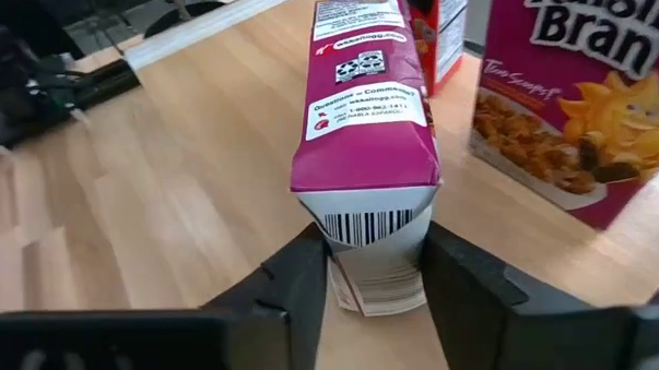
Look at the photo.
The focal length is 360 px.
### With x increasing rightward, is the step dx from the image centre to the Raisin Bran box located at [580, 124] positive?
Yes

### Would turning the camera to the left make the Raisin Bran box located at [580, 124] drift toward the edge of the frame?
Yes

